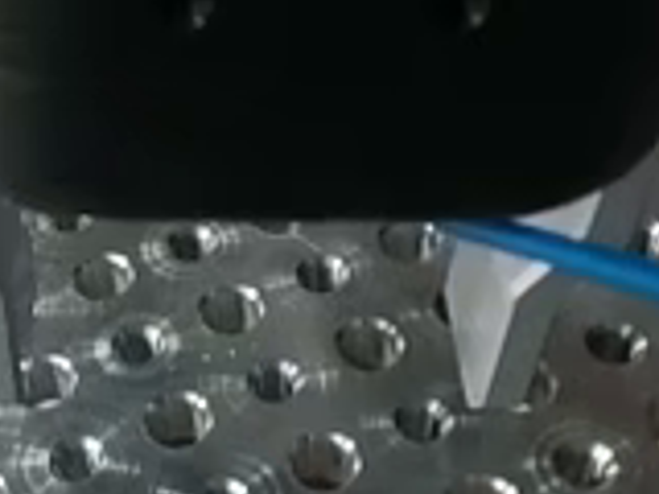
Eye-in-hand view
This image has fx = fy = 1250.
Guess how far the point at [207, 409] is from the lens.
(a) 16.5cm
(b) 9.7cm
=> a
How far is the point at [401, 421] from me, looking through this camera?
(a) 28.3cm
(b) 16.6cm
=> b
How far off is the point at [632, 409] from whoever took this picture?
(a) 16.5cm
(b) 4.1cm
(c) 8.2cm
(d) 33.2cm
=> a
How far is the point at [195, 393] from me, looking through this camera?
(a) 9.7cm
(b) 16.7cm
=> b
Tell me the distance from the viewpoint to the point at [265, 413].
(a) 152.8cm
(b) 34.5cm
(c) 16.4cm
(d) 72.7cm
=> c
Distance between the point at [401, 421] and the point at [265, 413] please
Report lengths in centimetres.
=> 1.8cm
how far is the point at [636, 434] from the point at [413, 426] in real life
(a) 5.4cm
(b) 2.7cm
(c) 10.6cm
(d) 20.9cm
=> b
